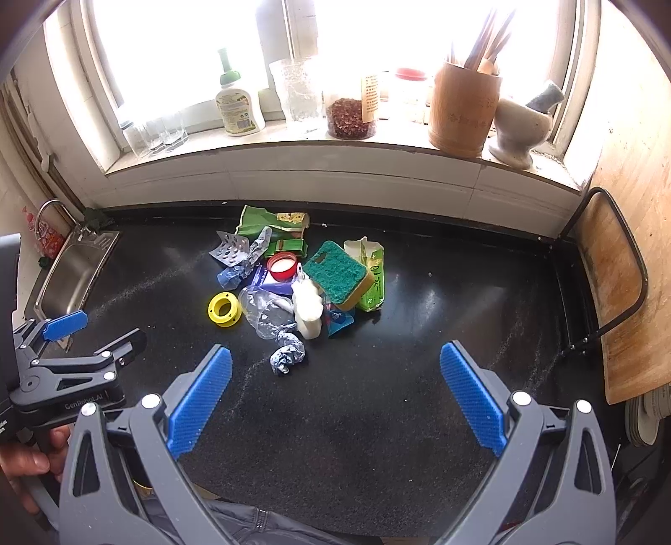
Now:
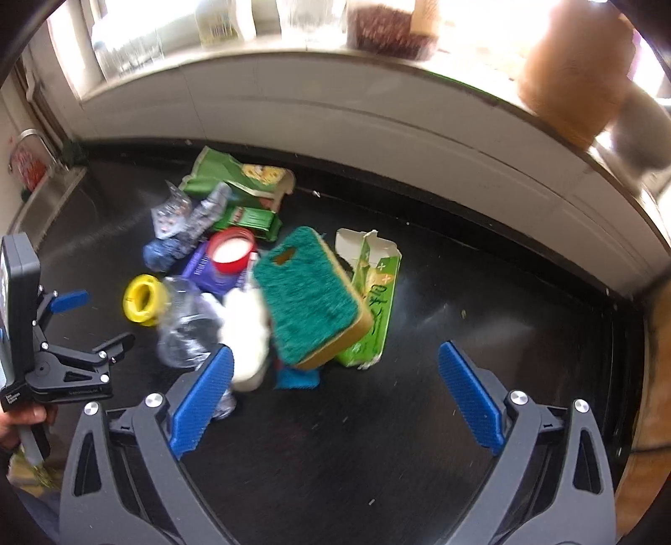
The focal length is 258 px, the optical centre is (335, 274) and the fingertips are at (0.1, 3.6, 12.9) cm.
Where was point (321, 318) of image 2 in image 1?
[349, 278]
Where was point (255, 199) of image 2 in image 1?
[289, 233]
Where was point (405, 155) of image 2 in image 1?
[373, 190]
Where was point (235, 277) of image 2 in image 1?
[288, 280]
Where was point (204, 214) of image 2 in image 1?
[257, 247]
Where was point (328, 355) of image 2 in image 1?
[356, 296]
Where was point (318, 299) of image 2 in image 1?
[345, 271]
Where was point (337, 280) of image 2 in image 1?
[352, 260]
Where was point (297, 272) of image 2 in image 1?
[330, 263]
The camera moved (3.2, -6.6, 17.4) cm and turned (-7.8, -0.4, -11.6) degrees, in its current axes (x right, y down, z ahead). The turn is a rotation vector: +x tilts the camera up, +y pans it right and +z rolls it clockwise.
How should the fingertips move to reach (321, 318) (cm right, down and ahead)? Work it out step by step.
Same point in image 1: (349, 278)
Lens distortion: small
Without the rotation = (349, 278) rotated by (7.8, 0.4, 11.6) degrees = (353, 246)
Disparity in y = 246 − 318 = -72 px
Pixels from centre = 246 − 274 = -28 px
Depth = (focal length × move down − pixels from centre × move ahead) ÷ disparity = (258 × (-6.6) − (-28) × 17.4) ÷ (-72) = (-1702.8 − (-487.2)) ÷ (-72) = -1215.6 ÷ (-72) = 16.9 cm
Right of the camera = (x − centre x) × depth ÷ focal length = (321 − 335) × 16.9 ÷ 258 = -0.9 cm
Down from the camera = (y − centre y) × depth ÷ focal length = (318 − 274) × 16.9 ÷ 258 = 2.9 cm
From the fingertips = (right, down, depth) − fingertips = (-0.9, 2.9, 16.9) − (0.1, 3.6, 12.9) = (-1.0, -0.7, 4.0) cm
Between the fingers? no
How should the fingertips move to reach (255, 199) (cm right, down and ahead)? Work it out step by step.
Same point in image 1: (289, 233)
Lens distortion: too large to triangulate
Depth by eye ≈ 27.2 cm
Right of the camera ≈ -9.0 cm
Down from the camera ≈ -8.4 cm
From the fingertips = (right, down, depth) − fingertips = (-9.0, -8.4, 27.2) − (0.1, 3.6, 12.9) = (-9.1, -12.0, 14.3) cm
Between the fingers? no
